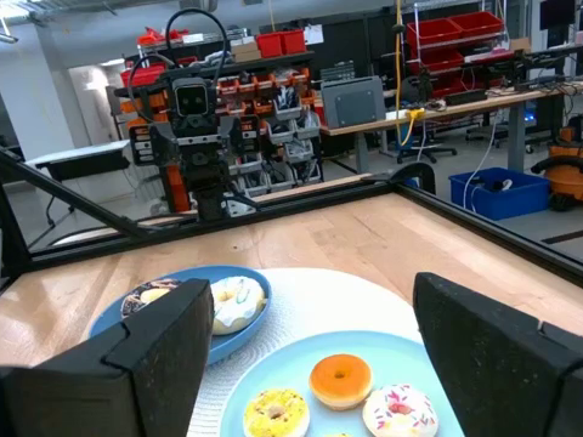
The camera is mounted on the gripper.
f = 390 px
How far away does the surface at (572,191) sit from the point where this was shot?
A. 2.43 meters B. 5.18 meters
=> A
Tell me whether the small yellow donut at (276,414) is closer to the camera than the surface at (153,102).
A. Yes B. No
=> A
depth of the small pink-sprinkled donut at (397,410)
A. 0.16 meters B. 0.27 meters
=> B
